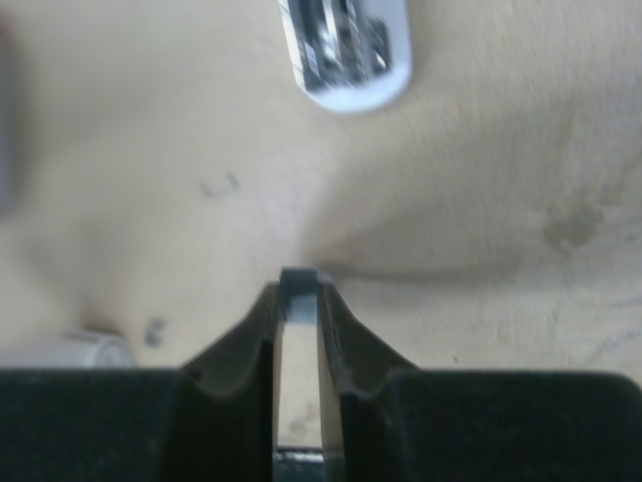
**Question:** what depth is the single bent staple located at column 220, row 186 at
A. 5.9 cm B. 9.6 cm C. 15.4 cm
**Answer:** C. 15.4 cm

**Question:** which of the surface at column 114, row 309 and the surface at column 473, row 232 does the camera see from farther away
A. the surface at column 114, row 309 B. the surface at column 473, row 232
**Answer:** A. the surface at column 114, row 309

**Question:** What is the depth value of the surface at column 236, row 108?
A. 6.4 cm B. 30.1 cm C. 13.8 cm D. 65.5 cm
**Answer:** C. 13.8 cm

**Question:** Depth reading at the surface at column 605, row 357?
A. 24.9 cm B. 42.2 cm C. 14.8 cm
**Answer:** C. 14.8 cm

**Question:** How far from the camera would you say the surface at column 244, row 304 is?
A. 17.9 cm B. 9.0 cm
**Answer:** A. 17.9 cm

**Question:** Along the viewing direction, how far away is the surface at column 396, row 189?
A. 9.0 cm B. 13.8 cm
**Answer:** B. 13.8 cm

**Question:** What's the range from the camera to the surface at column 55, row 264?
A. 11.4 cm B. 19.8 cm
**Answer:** B. 19.8 cm

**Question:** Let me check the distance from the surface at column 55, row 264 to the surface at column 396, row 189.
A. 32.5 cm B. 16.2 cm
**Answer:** B. 16.2 cm

